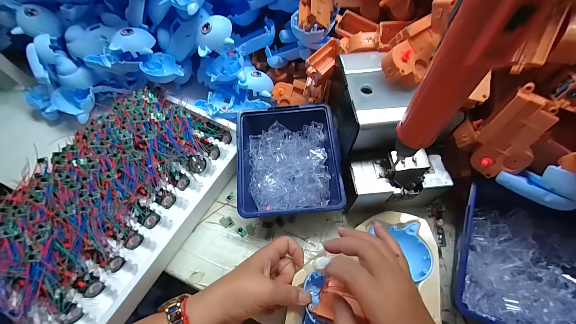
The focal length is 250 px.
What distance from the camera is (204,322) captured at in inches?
9.02

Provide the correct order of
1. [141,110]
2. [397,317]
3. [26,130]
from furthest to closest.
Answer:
[26,130], [141,110], [397,317]

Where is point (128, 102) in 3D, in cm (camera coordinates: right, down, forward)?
(-27.0, -10.1, 42.0)

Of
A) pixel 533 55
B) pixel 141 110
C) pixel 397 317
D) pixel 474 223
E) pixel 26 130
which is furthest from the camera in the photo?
pixel 26 130

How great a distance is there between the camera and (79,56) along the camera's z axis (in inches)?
16.97

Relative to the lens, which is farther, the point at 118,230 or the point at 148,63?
the point at 148,63

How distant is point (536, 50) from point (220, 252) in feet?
1.418

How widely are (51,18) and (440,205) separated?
730 mm

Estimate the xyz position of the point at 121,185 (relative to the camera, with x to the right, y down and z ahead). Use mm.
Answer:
(-240, 34, 355)

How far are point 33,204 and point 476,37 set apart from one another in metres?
0.498

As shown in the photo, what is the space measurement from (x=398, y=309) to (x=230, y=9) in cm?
57.8

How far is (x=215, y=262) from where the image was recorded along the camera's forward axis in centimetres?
34.7

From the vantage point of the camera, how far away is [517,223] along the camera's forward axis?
1.013ft

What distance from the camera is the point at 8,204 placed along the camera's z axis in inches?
13.12

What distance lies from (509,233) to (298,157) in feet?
0.950

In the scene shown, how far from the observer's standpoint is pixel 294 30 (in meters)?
0.394

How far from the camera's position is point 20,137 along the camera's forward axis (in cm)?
50.8

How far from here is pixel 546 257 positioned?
0.295m

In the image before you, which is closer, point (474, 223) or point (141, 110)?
point (474, 223)

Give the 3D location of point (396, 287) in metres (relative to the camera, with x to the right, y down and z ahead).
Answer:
(0.091, 0.105, 0.209)

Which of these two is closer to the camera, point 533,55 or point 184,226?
point 533,55

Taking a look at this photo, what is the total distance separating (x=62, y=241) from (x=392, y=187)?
1.398 ft

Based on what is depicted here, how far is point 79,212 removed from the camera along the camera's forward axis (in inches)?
13.05
